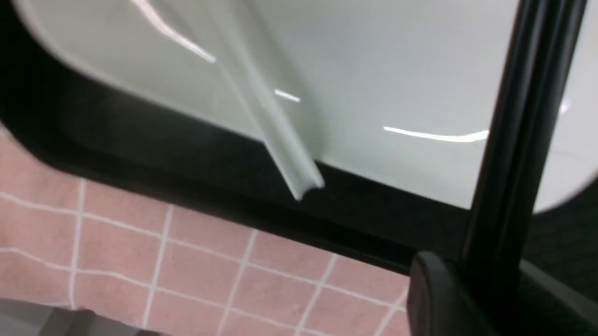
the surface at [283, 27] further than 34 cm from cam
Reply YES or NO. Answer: NO
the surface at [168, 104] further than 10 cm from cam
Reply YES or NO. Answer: YES
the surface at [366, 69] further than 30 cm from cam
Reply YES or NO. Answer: NO
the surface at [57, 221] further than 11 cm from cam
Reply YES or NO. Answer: YES
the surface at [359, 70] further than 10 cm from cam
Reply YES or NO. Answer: YES
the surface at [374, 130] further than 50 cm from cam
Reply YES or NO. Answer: NO
